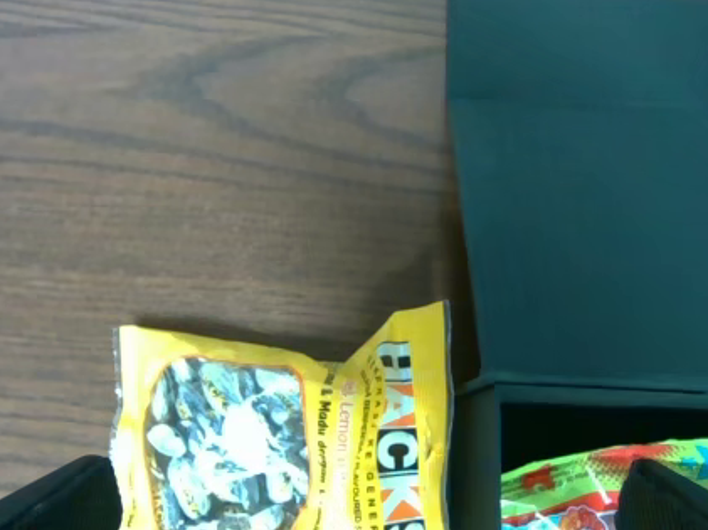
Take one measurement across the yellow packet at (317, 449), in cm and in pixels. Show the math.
Physical size: about 14.7 cm
Edges: (111, 449), (446, 449)
Size in pixels = 446 - 111 = 335 px
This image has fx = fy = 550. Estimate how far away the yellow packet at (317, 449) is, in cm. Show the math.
Distance from the camera = focal length * physical size / size in pixels = 550 * 14.7 / 335 = 24.1 cm
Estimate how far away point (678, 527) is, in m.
0.077
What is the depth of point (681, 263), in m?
0.224
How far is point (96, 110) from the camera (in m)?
0.301
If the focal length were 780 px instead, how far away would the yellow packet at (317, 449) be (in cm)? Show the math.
Distance from the camera = focal length * physical size / size in pixels = 780 * 14.7 / 335 = 34.2 cm
